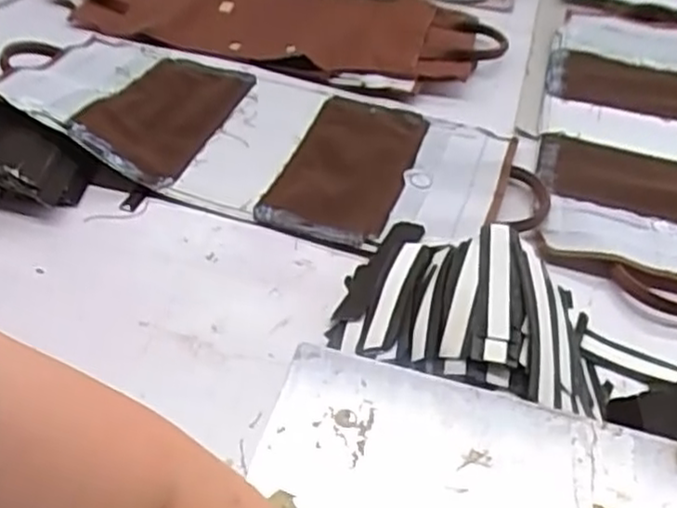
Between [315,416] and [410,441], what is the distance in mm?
50

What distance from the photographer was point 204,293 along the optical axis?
0.603 m

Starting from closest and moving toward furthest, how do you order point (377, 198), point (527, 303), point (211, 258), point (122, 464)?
1. point (122, 464)
2. point (527, 303)
3. point (211, 258)
4. point (377, 198)

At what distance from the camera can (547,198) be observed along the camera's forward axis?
728mm

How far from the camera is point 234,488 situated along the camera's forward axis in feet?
0.899

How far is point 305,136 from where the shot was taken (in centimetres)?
76.4

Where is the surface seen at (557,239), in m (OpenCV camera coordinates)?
(0.203, -0.014, 0.693)

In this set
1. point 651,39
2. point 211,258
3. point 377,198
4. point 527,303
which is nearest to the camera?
point 527,303

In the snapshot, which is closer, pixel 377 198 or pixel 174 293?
pixel 174 293

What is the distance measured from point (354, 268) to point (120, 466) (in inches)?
15.77

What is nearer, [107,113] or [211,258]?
[211,258]

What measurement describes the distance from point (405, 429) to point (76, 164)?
437mm

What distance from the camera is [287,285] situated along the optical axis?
62.6 centimetres

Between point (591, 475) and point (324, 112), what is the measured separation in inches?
21.11

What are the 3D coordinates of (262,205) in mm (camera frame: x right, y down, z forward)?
(-72, -45, 685)

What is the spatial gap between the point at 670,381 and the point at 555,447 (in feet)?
0.797

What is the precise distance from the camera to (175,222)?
2.180ft

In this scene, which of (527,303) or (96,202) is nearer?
(527,303)

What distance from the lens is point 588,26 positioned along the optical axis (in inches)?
37.91

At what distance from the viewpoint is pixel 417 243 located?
2.136ft

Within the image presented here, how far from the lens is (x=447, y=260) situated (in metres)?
0.610

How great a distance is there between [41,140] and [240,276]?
22.7cm

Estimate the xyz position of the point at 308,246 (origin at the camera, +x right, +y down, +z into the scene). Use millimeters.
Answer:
(-27, -7, 662)
